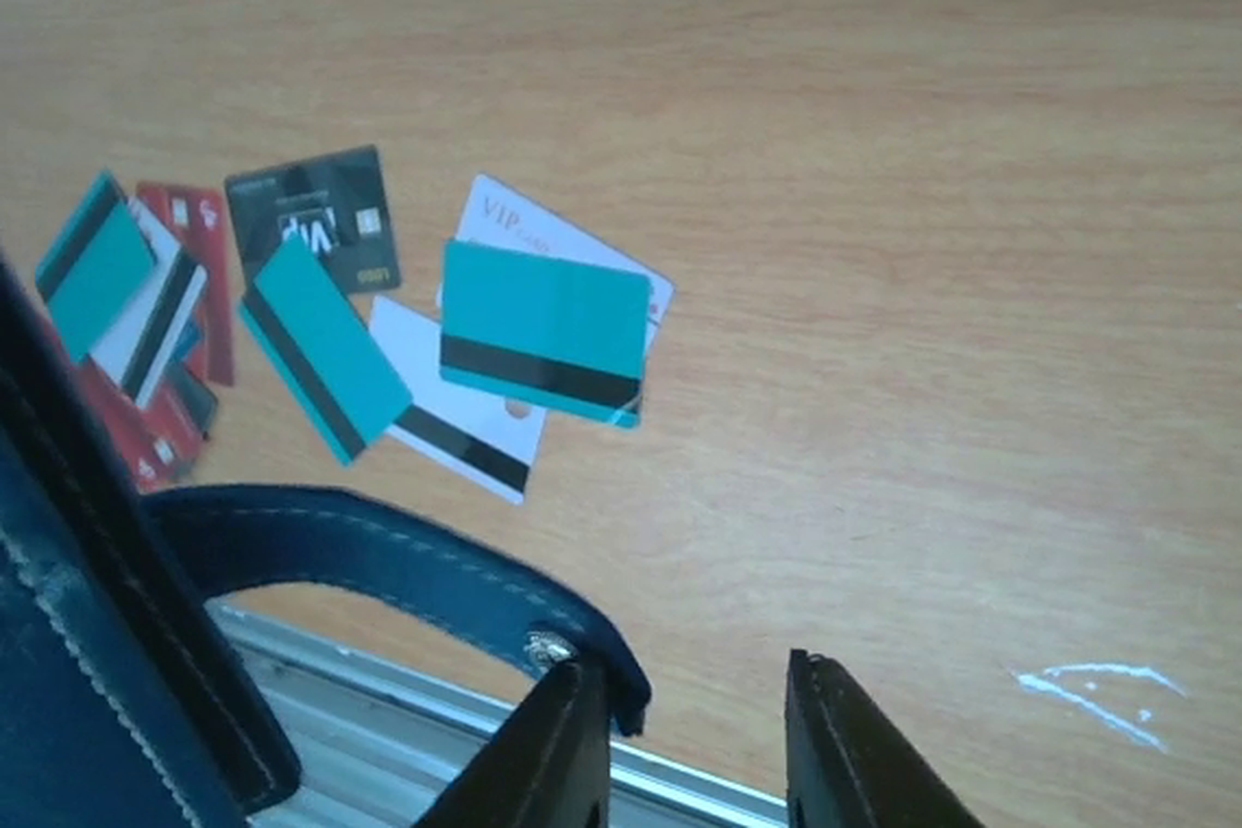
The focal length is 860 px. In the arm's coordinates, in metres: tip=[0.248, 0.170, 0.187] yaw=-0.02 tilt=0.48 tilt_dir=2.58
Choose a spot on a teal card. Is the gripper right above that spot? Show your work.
Teal card: at (539, 330)
Going straight down, the gripper lands at: (945, 400)
Offset right in the picture ~ -0.140 m
Offset up in the picture ~ 0.014 m
Picture right, in the arm's axes = (cos(yaw), sin(yaw)) = (cos(-0.02), sin(-0.02)) = (1.000, -0.020)
Picture up, in the arm's axes = (-sin(yaw), cos(yaw)) = (0.020, 1.000)
Move = offset right * picture right + offset up * picture up = -0.140 * (1.000, -0.020) + 0.014 * (0.020, 1.000) = (-0.140, 0.017) m
New position = tip + move = (0.248, 0.170) + (-0.140, 0.017) = (0.108, 0.187) m
Distance to move = sqrt((-0.140)**2 + 0.017**2) = 0.141 m
Lined up (within 0.02 m)? 0.141 >= 0.02, so no
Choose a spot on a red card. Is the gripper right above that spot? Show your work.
Red card: at (190, 210)
Going straight down, the gripper lands at: (945, 400)
Offset right in the picture ~ -0.315 m
Offset up in the picture ~ 0.058 m
Picture right, in the arm's axes = (cos(yaw), sin(yaw)) = (cos(-0.02), sin(-0.02)) = (1.000, -0.020)
Picture up, in the arm's axes = (-sin(yaw), cos(yaw)) = (0.020, 1.000)
Move = offset right * picture right + offset up * picture up = -0.315 * (1.000, -0.020) + 0.058 * (0.020, 1.000) = (-0.314, 0.064) m
New position = tip + move = (0.248, 0.170) + (-0.314, 0.064) = (-0.066, 0.234) m
Distance to move = sqrt((-0.314)**2 + 0.064**2) = 0.320 m
Lined up (within 0.02 m)? 0.320 >= 0.02, so no
